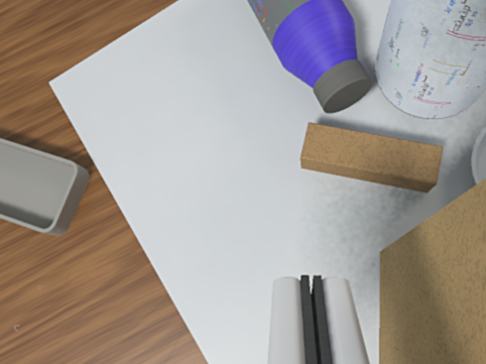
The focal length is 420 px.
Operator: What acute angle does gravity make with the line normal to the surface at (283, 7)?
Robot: 32 degrees.
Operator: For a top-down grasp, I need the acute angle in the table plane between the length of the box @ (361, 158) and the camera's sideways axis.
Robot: 14 degrees.
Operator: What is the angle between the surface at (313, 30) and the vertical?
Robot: 64 degrees.
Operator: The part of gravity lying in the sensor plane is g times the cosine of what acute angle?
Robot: 72 degrees.
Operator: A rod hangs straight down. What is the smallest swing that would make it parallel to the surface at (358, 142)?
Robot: 90 degrees.
